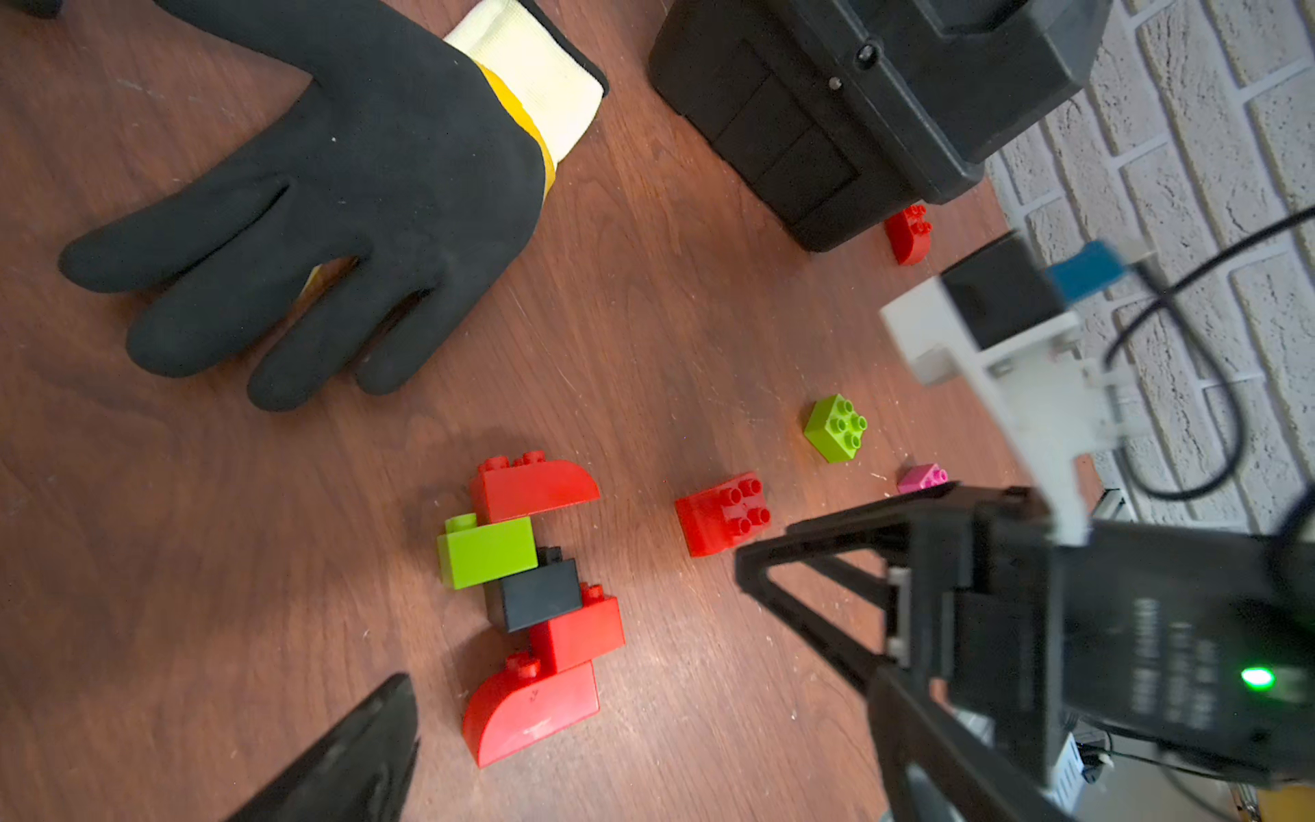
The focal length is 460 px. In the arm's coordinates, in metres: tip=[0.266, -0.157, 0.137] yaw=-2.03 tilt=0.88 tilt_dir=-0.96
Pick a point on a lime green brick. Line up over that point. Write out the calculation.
Lime green brick: pixel (481, 552)
Spot straight below the gripper: (522, 628)
Error right in the picture ≈ -0.018 m
Error up in the picture ≈ 0.026 m
Picture right, in the arm's axes = (cos(yaw), sin(yaw)) = (cos(-2.03), sin(-2.03)) = (-0.443, -0.896)
Picture up, in the arm's axes = (-sin(yaw), cos(yaw)) = (0.896, -0.443)
Move = error right × picture right + error up × picture up = -0.018 × (-0.443, -0.896) + 0.026 × (0.896, -0.443) = (0.031, 0.005) m
Goal = tip + move = (0.266, -0.157) + (0.031, 0.005) = (0.297, -0.152) m
Length of the move = √(0.031² + 0.005²) = 0.031 m
Lined up to begin with (within 0.02 m)? 0.031 ≥ 0.02, so no
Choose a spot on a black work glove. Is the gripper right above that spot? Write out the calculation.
Black work glove: pixel (404, 169)
Spot straight below the gripper: (522, 628)
Error right in the picture ≈ -0.061 m
Error up in the picture ≈ 0.181 m
Picture right, in the arm's axes = (cos(yaw), sin(yaw)) = (cos(-2.03), sin(-2.03)) = (-0.443, -0.896)
Picture up, in the arm's axes = (-sin(yaw), cos(yaw)) = (0.896, -0.443)
Move = error right × picture right + error up × picture up = -0.061 × (-0.443, -0.896) + 0.181 × (0.896, -0.443) = (0.189, -0.026) m
Goal = tip + move = (0.266, -0.157) + (0.189, -0.026) = (0.455, -0.183) m
Length of the move = √(0.189² + (-0.026)²) = 0.191 m
Lined up (within 0.02 m)? 0.191 ≥ 0.02, so no
